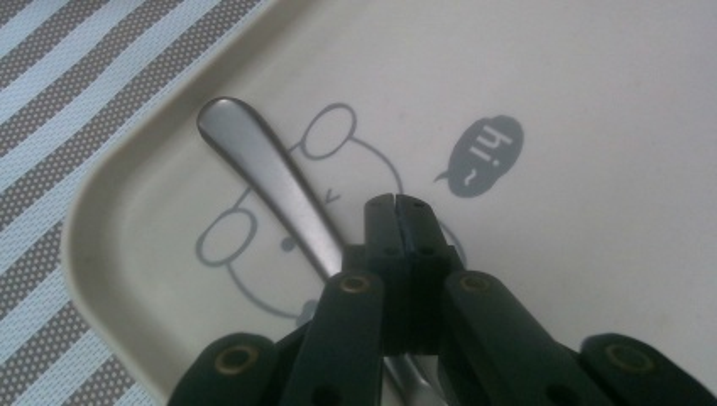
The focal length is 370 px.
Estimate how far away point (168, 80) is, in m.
0.130
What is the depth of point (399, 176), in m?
0.118
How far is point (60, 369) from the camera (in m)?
0.111
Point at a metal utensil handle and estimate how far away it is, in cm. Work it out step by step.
Pixel: (271, 181)
Endpoints: (262, 197), (297, 167)
Span in the image = sqrt((297 - 262)^2 + (197 - 167)^2) = 46 px
Actual span: about 1.4 cm
Depth = focal length * actual span / span in the image = 370 * 1.4 / 46 = 11.3 cm
